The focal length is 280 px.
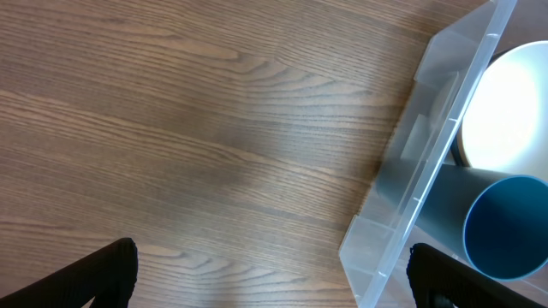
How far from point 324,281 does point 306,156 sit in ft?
0.631

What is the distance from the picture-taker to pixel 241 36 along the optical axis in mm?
359

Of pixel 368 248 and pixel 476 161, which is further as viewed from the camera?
pixel 476 161

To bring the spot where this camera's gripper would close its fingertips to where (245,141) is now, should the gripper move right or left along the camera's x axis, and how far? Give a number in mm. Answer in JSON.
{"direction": "left", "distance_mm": 40}

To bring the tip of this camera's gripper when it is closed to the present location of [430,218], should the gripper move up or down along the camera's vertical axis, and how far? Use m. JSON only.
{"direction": "down", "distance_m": 0.031}

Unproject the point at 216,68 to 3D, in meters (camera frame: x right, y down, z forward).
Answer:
(-0.078, -0.113, 0.363)

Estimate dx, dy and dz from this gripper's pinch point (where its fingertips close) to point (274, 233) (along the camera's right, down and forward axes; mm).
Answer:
(-1, 80, 305)

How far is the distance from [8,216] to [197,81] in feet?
1.041

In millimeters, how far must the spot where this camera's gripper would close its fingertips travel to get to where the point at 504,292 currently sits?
62

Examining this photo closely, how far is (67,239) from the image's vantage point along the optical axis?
384mm

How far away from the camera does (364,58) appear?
1.221ft

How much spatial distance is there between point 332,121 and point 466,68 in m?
0.164

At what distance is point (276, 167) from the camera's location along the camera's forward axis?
386 millimetres

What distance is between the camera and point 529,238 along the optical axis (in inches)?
9.43

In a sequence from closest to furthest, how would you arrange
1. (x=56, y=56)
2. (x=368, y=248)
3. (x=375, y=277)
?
(x=375, y=277) → (x=368, y=248) → (x=56, y=56)

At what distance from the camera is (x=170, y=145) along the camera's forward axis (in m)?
0.373

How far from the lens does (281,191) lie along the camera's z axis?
0.391 meters

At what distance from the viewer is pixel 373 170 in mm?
395

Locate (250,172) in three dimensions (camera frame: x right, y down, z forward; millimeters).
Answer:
(-35, 24, 385)

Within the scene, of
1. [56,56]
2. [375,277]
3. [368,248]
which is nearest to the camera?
[375,277]

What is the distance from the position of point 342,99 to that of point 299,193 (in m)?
0.143

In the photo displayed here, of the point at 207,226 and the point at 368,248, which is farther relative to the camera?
the point at 207,226

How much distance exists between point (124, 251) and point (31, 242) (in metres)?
0.425

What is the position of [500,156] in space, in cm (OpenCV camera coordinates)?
(30.2, 0.2, 36.9)

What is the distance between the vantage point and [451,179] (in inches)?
10.54

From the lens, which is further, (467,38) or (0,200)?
(0,200)

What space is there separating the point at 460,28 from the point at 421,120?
0.111m
